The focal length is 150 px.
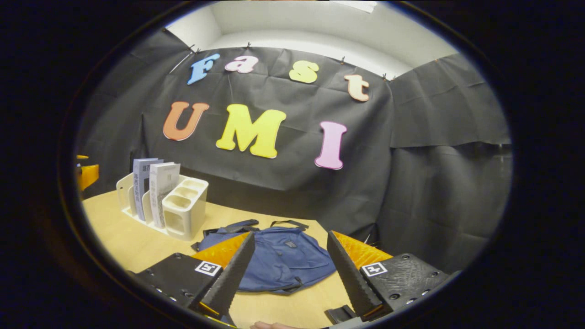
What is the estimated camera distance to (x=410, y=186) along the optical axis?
1.961 feet

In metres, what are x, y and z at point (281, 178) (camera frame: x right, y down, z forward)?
(-0.046, 0.001, 0.781)

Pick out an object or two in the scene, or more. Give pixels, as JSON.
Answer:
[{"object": "schoolbag", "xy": [283, 260]}]

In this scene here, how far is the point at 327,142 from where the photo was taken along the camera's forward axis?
2.531 feet

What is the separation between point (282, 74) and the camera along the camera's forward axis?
2.460ft

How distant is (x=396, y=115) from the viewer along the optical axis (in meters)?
0.706

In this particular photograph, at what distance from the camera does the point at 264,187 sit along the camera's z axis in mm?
774

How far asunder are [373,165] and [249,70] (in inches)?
42.00

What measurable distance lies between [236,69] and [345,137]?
89.4cm

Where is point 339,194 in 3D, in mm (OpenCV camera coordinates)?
(277, 103, 813)

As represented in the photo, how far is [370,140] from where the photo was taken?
785 mm

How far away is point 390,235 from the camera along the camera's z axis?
0.644m

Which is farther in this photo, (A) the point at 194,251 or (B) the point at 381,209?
(B) the point at 381,209

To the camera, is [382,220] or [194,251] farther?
[382,220]

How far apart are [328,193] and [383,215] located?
1.225 feet

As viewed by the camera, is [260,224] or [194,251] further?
[260,224]

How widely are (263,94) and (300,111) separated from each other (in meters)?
0.252

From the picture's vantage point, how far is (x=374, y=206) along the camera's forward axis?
0.783 meters
